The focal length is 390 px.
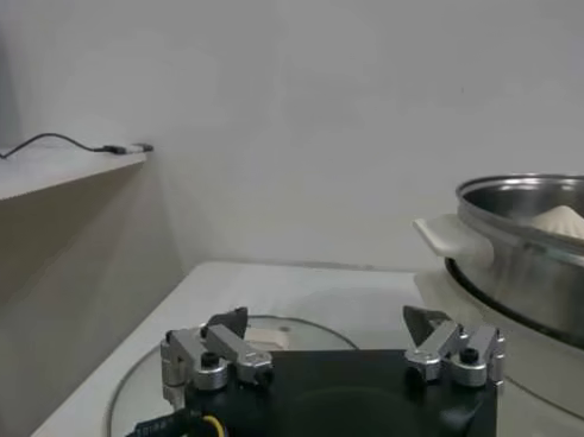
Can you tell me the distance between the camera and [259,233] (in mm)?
742

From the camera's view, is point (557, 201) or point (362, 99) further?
point (362, 99)

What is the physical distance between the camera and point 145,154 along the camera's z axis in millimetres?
702

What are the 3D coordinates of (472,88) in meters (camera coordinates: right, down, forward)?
(0.287, -0.207, 0.609)

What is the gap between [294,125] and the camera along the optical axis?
2.214 feet

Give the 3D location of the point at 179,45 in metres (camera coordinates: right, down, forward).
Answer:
(-0.192, -0.294, 0.672)

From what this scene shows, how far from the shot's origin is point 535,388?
0.905 ft

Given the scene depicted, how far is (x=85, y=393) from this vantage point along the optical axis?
429 mm

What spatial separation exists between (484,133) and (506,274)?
0.418 meters

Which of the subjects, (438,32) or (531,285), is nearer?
(531,285)

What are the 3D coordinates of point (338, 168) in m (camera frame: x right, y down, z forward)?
(0.081, -0.088, 0.682)

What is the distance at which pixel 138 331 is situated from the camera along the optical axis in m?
0.541

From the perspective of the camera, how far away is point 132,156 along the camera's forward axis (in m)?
0.667

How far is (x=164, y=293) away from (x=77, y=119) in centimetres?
37.4

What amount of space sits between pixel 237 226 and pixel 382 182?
0.921 feet

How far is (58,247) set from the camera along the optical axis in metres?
0.821

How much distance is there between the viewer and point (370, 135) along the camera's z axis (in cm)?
65.8

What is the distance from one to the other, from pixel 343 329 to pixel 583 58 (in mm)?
543

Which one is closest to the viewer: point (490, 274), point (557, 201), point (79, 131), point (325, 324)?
point (490, 274)

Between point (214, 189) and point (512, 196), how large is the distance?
49.5 cm

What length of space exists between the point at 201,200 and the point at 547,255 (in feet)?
1.969

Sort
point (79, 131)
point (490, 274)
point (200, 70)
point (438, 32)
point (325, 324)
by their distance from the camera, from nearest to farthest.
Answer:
point (490, 274) → point (325, 324) → point (438, 32) → point (200, 70) → point (79, 131)

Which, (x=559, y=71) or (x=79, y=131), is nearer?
(x=559, y=71)
